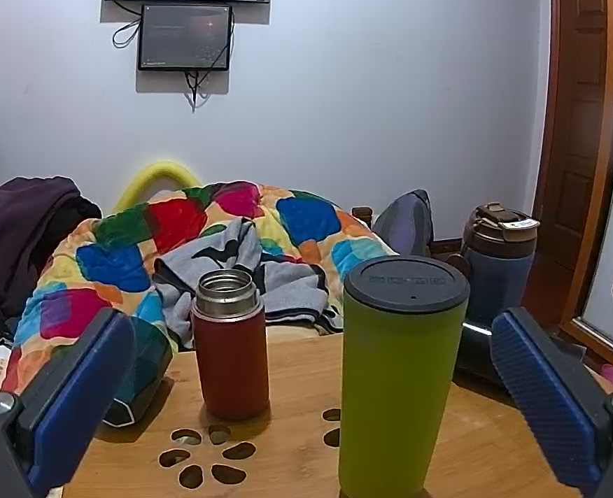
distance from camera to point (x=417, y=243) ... 2.06 m.
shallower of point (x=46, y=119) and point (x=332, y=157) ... Point (x=46, y=119).
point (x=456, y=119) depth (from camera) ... 2.21 m.
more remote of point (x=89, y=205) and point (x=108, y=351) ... Point (x=89, y=205).
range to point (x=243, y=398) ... 0.35 m.
